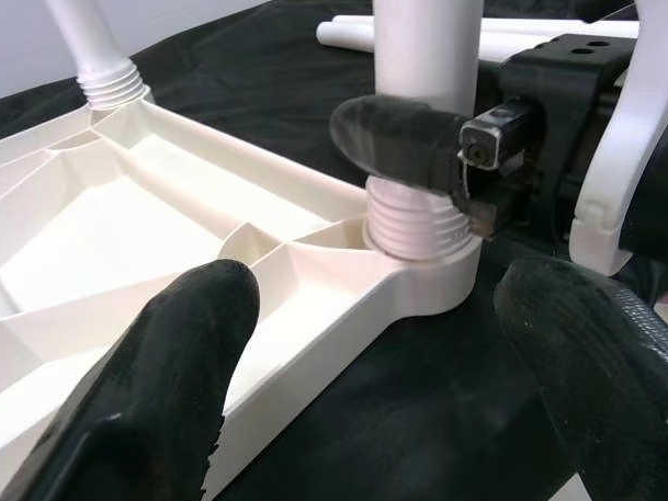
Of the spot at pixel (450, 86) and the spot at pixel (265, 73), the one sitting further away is the spot at pixel (265, 73).
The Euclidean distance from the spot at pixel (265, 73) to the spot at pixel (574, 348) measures 50.1 cm.
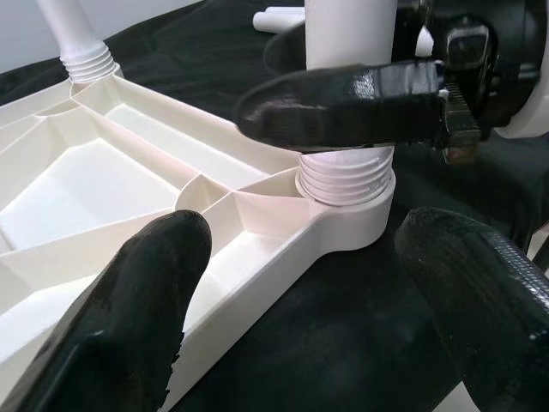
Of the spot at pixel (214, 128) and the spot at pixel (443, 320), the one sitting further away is the spot at pixel (214, 128).
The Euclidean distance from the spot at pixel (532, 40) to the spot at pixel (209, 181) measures 16.7 cm.
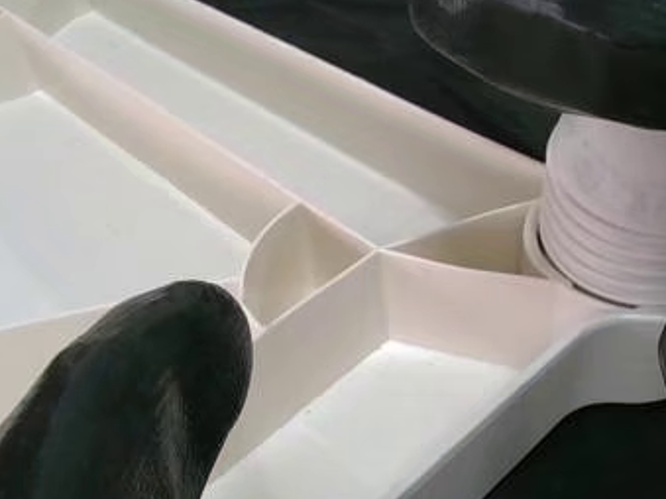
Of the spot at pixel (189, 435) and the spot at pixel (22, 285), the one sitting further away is the spot at pixel (22, 285).
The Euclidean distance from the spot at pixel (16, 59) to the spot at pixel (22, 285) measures 11.7 cm.
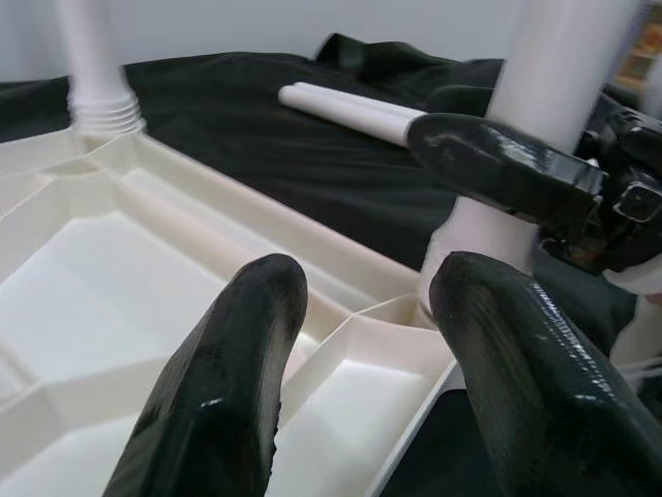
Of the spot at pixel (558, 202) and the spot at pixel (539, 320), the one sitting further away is the spot at pixel (558, 202).
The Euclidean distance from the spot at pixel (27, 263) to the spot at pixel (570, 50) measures 30.9 cm.
